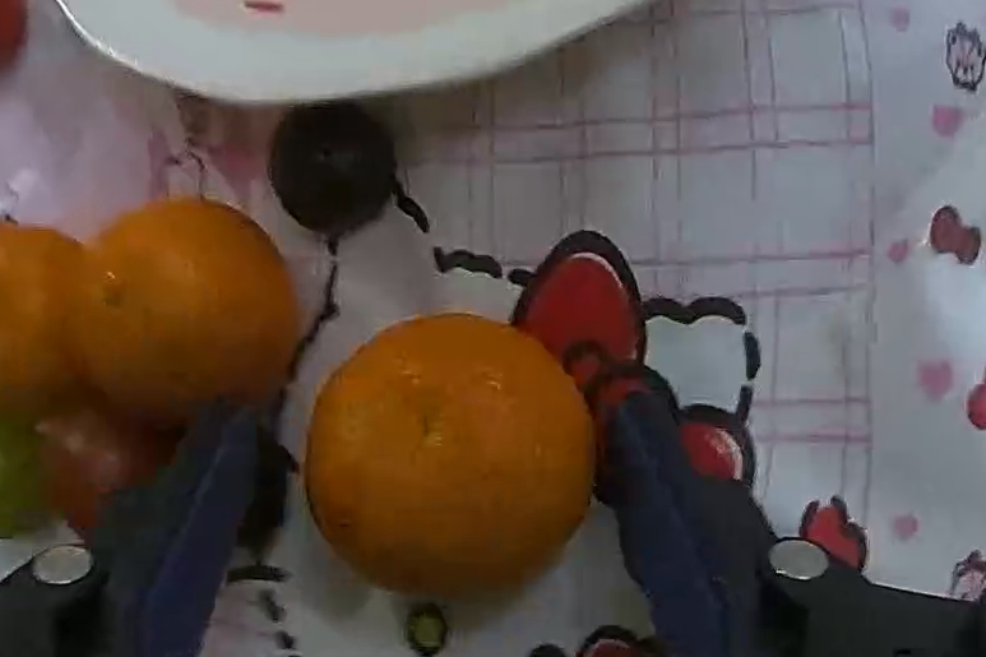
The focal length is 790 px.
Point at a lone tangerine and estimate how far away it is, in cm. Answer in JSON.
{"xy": [450, 449], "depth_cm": 9.8}
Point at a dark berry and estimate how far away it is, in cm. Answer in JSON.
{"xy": [332, 165], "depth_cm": 14.1}
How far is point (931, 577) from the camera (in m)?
0.086
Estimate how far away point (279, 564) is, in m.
0.136
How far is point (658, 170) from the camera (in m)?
0.123
